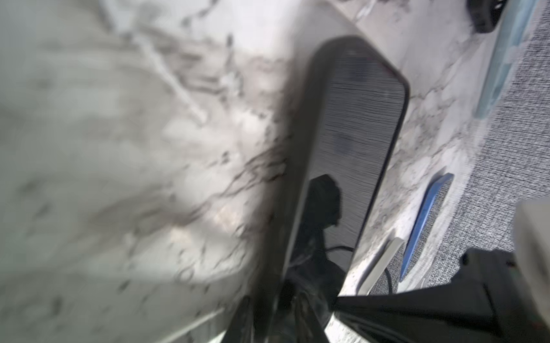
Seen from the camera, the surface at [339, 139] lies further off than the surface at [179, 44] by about 50 mm.
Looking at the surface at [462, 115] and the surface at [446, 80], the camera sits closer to the surface at [446, 80].
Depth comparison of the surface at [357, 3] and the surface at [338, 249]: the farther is the surface at [338, 249].
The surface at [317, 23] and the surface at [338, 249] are 109 mm apart.
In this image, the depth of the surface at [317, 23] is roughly 72 mm.
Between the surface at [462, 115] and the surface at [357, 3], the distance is 253 mm.
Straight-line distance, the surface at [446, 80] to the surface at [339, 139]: 143 mm.
